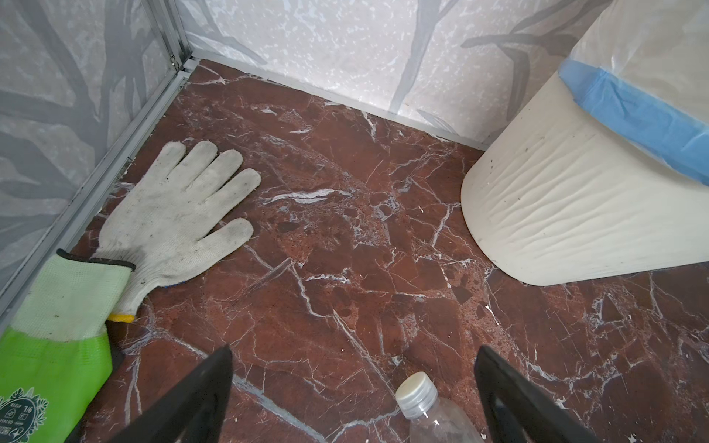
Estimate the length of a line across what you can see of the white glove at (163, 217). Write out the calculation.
Actual span ≈ 13.3 cm
Opposite edges: (139, 182), (201, 272)
Span in pixels = sqrt((201 - 139)^2 + (272 - 182)^2) = 109 px
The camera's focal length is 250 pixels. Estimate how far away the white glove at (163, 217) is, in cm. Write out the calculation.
Distance = focal length * actual span / span in pixels = 250 * 13.3 / 109 = 30.5 cm
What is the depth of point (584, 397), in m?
0.328
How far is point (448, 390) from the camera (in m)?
0.293
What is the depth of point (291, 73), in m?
0.451
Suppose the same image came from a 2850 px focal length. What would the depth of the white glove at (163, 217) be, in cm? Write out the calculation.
Distance = focal length * actual span / span in pixels = 2850 * 13.3 / 109 = 347.8 cm
